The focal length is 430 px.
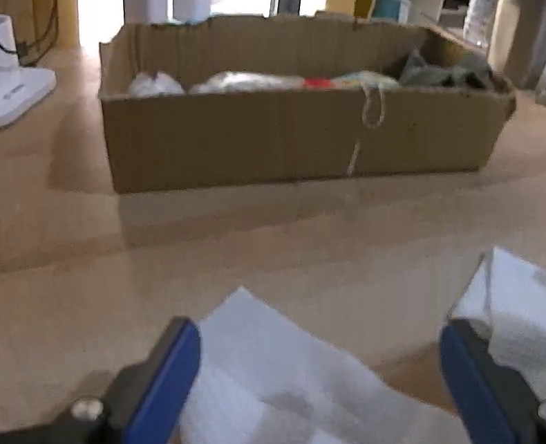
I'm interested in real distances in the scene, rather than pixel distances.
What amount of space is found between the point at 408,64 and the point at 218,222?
7.86 inches

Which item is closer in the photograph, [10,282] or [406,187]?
[10,282]

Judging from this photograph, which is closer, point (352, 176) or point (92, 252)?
point (92, 252)

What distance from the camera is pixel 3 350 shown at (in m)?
0.161

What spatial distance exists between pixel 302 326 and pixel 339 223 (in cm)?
7.4

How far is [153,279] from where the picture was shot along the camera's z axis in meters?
0.200

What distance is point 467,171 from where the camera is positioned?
28.4 centimetres

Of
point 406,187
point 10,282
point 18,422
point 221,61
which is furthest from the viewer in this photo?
point 221,61

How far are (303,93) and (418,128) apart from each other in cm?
8.0

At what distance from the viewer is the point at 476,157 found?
0.273 metres

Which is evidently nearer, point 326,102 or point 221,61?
point 326,102

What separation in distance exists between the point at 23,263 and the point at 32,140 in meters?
0.128

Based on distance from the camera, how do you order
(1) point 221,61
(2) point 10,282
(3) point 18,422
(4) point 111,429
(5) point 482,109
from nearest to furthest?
(4) point 111,429
(3) point 18,422
(2) point 10,282
(5) point 482,109
(1) point 221,61

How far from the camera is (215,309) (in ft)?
0.621

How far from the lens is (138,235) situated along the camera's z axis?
0.221m

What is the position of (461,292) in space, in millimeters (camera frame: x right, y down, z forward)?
(97, 37, 203)

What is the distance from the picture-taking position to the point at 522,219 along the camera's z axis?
0.817 feet

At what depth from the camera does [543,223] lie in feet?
0.808

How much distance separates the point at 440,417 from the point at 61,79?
413 millimetres

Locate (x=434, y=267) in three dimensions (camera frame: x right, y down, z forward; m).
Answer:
(0.086, 0.025, 0.216)

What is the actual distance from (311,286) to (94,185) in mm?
150

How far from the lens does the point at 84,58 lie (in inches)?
15.96

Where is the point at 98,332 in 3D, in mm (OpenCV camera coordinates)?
(-80, 49, 176)
